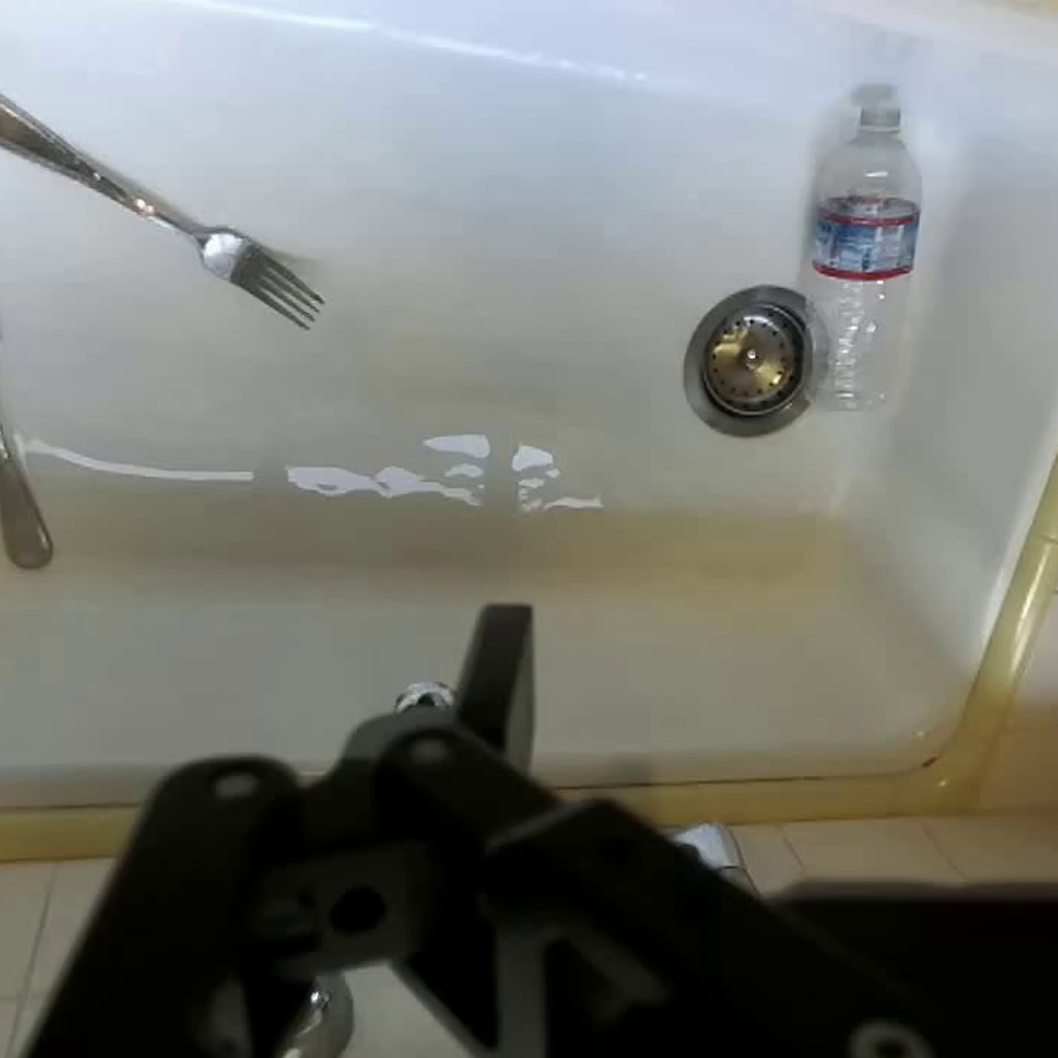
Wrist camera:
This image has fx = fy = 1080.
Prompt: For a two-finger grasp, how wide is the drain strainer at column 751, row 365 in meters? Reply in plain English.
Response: Best guess: 0.101 meters.

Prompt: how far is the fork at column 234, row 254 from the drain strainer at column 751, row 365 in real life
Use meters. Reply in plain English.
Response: approx 0.352 meters

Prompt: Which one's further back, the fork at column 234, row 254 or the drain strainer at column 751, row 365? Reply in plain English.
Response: The drain strainer is further.

